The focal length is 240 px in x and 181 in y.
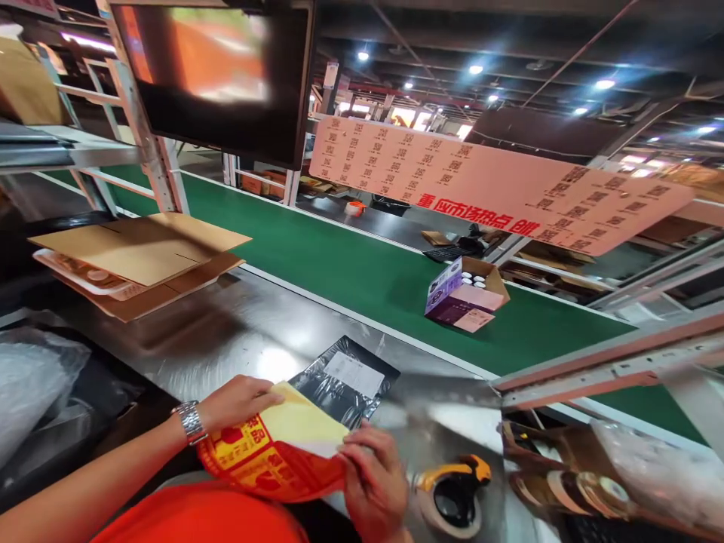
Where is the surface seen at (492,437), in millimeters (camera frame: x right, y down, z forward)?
(352, 615, 760)

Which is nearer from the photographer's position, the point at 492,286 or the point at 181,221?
the point at 181,221

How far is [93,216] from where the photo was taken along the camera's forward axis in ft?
3.110

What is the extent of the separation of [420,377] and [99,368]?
105.1 centimetres

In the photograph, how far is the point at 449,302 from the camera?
1054 millimetres

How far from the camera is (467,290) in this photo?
3.278ft

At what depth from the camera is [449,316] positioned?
110.2cm

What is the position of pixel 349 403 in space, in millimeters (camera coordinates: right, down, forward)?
(-33, 382, 529)

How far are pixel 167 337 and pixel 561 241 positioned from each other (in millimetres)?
1199

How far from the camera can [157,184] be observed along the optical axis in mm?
753

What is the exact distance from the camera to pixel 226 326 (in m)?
0.875

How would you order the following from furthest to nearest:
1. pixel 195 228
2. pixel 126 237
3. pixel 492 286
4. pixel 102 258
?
pixel 492 286
pixel 195 228
pixel 126 237
pixel 102 258

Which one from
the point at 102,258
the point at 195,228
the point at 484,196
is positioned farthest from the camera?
the point at 195,228

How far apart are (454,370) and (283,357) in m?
0.597

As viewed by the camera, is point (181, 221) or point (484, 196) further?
point (181, 221)

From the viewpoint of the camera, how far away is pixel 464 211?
1.707ft

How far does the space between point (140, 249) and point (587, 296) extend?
2459 mm

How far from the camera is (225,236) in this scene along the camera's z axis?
2.550 feet

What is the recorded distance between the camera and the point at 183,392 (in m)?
0.562

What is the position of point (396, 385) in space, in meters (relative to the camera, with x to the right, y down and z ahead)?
(0.098, 0.476, 0.792)

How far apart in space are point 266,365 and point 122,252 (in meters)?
0.622

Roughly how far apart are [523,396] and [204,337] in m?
1.105

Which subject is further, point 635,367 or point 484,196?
point 635,367
